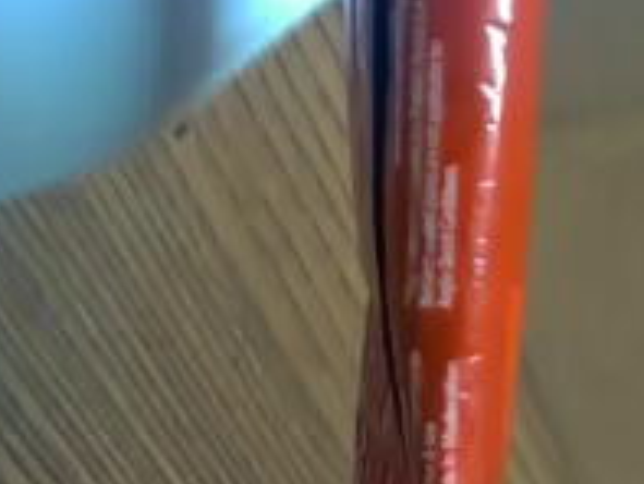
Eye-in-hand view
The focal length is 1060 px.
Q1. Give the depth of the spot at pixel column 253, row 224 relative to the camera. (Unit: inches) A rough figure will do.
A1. around 8 inches

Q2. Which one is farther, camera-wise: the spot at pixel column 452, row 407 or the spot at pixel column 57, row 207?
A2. the spot at pixel column 57, row 207

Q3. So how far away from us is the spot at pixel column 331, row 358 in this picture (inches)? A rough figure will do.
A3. around 9 inches

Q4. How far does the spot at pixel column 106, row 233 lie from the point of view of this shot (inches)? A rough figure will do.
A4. around 7 inches

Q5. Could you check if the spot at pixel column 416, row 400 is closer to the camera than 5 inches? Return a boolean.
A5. true

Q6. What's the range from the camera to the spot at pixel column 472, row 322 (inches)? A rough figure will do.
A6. around 3 inches

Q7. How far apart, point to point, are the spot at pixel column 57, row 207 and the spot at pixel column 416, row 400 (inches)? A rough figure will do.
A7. around 4 inches

